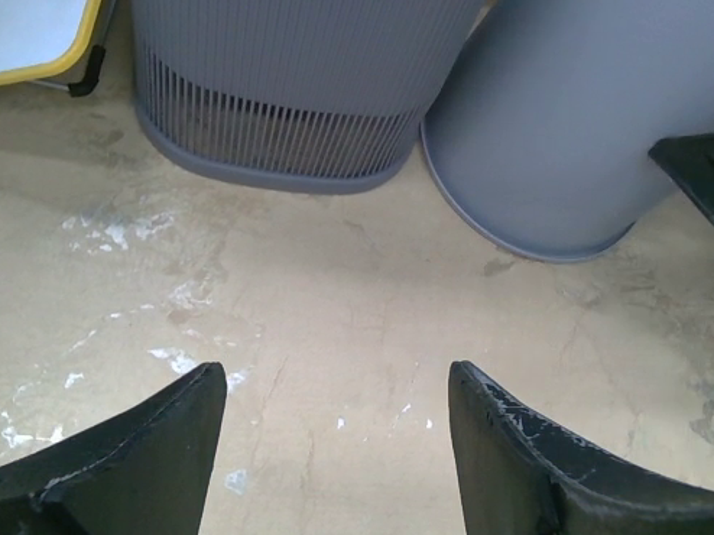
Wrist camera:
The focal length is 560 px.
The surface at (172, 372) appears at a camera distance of 40.8 centimeters.
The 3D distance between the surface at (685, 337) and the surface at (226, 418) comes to 43.1 centimeters.
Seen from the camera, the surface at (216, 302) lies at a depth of 43.1 centimeters.
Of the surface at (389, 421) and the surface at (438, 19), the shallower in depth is the surface at (438, 19).
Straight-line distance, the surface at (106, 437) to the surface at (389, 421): 36.0 centimeters.
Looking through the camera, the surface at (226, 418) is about 40.6 centimeters away.
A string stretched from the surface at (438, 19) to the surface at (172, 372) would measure 29.6 centimeters.
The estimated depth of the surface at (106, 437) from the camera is 9.3 centimeters.
